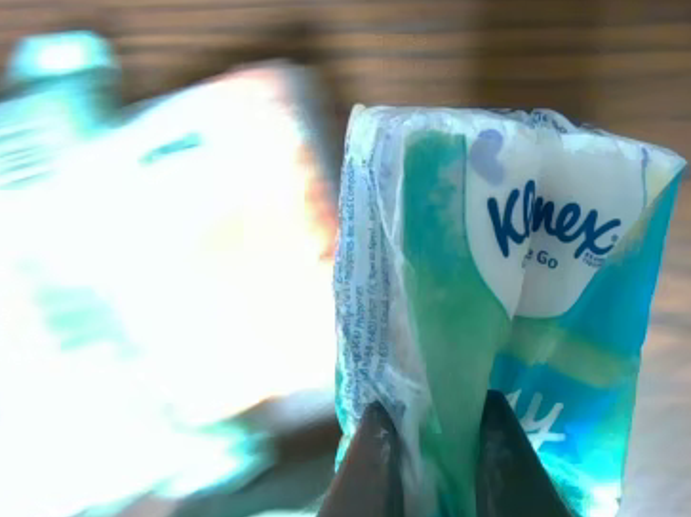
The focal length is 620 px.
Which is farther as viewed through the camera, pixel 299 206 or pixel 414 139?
pixel 299 206

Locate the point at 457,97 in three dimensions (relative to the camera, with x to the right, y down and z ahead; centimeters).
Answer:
(2.8, -4.0, 14.9)

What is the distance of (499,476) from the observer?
69 mm

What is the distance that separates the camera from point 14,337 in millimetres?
157

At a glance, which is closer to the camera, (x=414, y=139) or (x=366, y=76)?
(x=414, y=139)

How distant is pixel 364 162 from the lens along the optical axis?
88mm

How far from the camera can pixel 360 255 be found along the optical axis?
89 mm

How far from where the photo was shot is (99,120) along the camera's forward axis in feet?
0.521

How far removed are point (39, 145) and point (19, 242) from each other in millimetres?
24

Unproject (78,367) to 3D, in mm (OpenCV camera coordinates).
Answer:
(-64, 26, 159)

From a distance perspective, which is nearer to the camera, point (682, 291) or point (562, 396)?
point (562, 396)

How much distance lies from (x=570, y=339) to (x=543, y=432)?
0.051ft

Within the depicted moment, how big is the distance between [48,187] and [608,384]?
133mm

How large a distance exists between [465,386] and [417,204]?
0.083ft

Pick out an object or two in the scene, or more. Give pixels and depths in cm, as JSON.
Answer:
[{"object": "blurred bright packet", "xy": [84, 305], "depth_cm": 15.8}]

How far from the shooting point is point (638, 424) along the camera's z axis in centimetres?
15.5

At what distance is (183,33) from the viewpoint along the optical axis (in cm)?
16.4

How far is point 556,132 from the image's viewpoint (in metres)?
0.083
